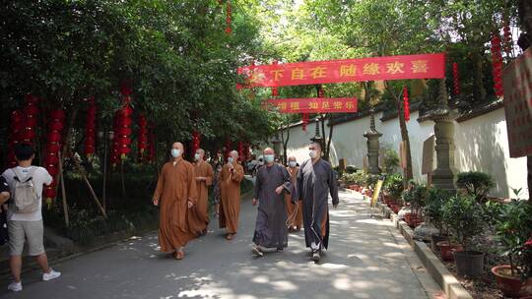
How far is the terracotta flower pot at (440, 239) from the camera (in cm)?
630.5
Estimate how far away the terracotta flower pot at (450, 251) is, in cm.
579.7
